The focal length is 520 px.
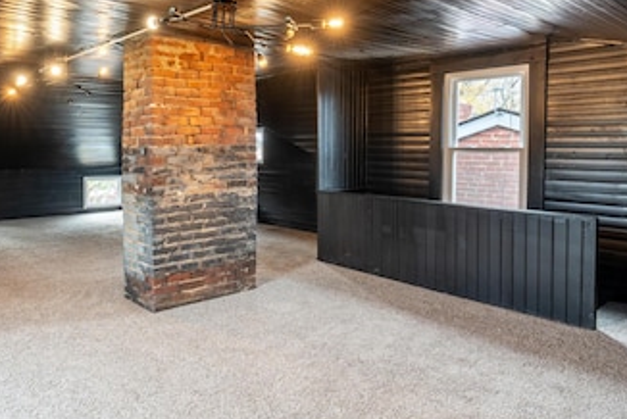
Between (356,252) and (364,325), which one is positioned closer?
(364,325)

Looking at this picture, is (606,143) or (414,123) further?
(414,123)

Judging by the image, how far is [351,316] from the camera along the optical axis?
390 cm

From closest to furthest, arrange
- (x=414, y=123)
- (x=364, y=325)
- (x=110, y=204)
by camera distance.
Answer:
(x=364, y=325) → (x=414, y=123) → (x=110, y=204)

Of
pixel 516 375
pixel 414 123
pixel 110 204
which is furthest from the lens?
pixel 110 204

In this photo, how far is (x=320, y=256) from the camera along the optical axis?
5.59 metres

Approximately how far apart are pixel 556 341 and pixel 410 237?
1471 millimetres

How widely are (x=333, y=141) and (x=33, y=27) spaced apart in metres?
3.19

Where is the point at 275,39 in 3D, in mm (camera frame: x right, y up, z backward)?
(-330, 1427, -4238)

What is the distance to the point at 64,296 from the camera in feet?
12.9

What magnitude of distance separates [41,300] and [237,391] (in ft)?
6.93

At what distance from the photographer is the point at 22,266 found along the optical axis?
4.90 m

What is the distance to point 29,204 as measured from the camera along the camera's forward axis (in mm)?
8094

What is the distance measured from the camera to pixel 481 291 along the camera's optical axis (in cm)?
449

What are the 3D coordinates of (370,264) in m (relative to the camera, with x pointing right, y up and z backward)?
(0.48, -0.49, -5.19)

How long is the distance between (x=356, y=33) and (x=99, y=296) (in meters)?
2.92

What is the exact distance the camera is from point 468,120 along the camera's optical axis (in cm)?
572

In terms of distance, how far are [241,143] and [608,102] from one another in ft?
9.32

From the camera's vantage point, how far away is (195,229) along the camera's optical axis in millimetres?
3910

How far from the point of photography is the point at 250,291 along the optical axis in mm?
4331

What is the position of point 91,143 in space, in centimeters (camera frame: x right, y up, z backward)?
(-365, 108, -790)

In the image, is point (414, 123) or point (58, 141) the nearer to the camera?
point (414, 123)

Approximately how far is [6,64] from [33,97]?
1.26 m
